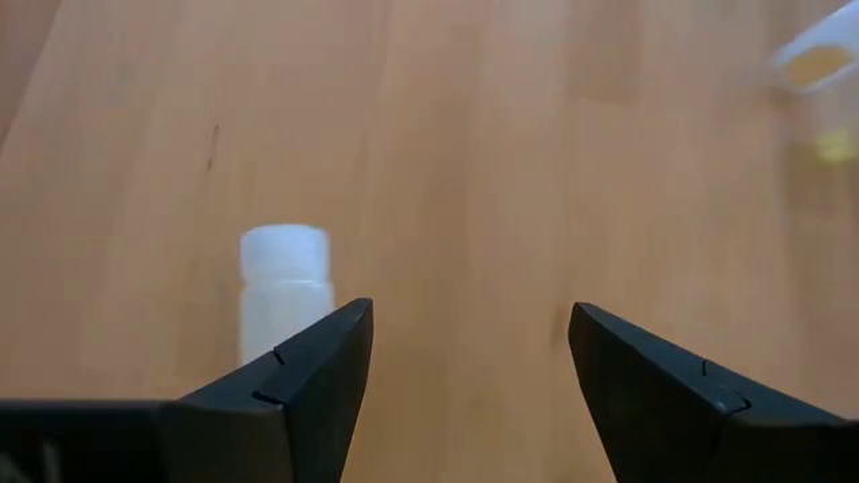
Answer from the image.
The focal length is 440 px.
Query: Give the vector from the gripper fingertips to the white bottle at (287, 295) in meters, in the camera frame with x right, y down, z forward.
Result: [-0.063, -0.001, 0.048]
